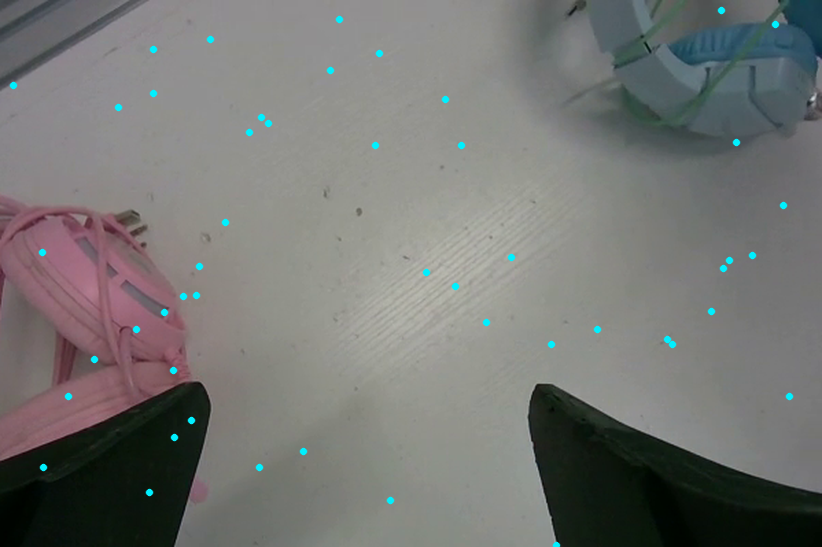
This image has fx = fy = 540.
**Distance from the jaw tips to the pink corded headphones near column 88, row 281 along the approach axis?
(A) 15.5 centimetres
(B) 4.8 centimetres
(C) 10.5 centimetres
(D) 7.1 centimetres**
(C) 10.5 centimetres

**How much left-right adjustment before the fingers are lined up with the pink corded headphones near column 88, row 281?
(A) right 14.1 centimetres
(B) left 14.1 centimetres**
(B) left 14.1 centimetres

